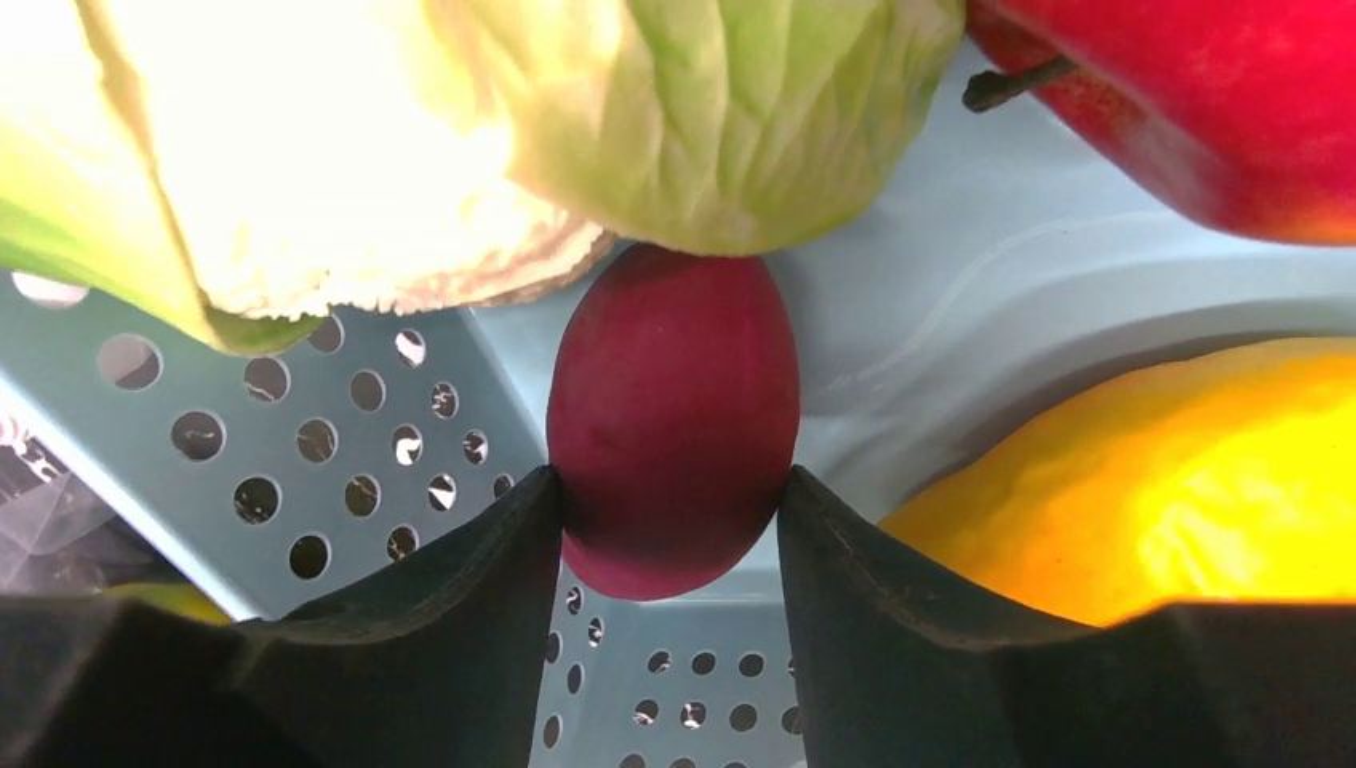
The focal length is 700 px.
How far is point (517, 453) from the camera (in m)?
0.18
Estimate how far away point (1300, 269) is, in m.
0.12
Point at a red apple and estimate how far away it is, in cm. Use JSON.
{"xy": [675, 384], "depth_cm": 11.3}
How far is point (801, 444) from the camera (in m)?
0.17
